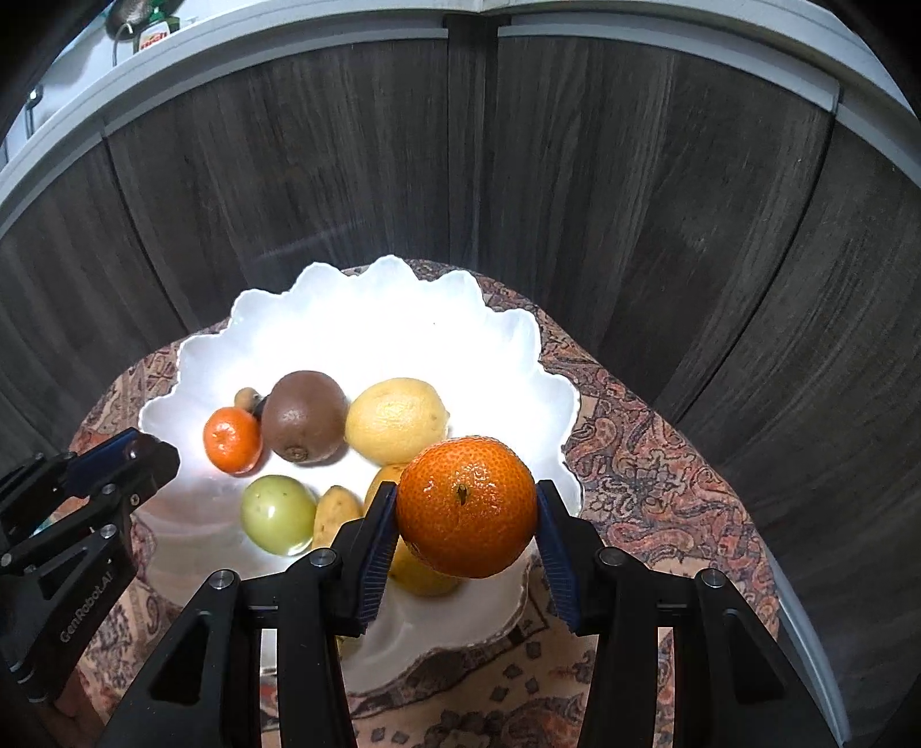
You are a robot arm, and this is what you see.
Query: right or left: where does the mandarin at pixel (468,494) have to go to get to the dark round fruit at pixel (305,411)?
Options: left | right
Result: left
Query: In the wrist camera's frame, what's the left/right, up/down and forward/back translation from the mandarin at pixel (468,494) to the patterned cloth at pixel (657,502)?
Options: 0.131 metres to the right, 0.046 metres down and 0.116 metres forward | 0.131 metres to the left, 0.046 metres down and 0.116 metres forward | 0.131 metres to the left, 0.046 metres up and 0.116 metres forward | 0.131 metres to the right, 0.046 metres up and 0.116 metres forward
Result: 0.131 metres to the right, 0.046 metres down and 0.116 metres forward
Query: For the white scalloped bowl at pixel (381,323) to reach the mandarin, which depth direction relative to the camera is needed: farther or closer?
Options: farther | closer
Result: closer
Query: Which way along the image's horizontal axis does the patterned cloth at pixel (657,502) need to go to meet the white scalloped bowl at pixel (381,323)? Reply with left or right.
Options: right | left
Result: left
